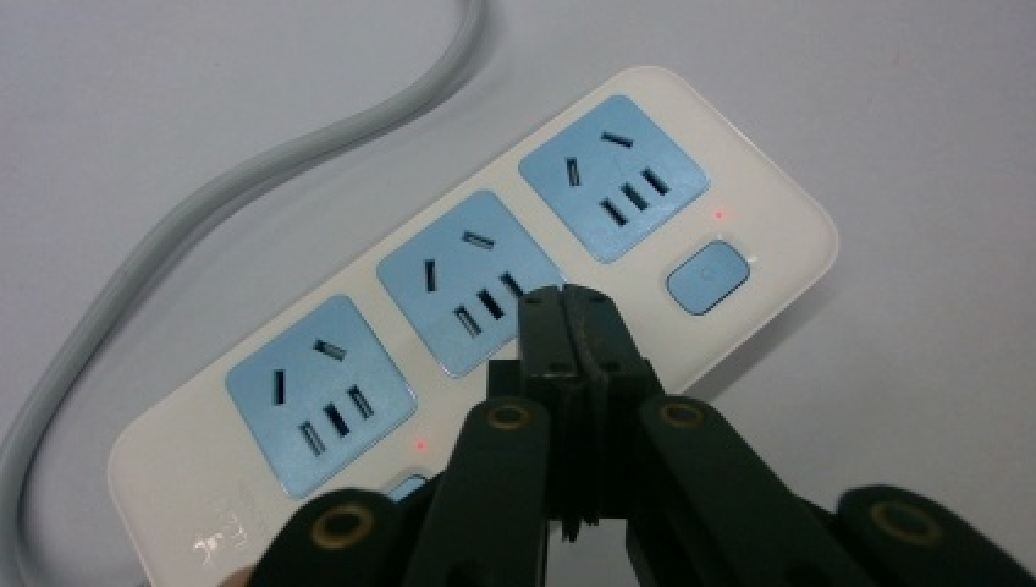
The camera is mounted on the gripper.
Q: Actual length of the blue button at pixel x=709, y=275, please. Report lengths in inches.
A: 0.7 in.
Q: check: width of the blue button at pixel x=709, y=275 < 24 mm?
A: yes
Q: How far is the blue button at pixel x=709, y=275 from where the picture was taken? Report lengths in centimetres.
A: Its depth is about 11.8 cm.
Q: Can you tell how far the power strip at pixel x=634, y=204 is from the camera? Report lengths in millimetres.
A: Maybe 125 mm.
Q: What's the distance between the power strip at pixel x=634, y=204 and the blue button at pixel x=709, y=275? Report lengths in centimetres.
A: They're about 2.4 cm apart.
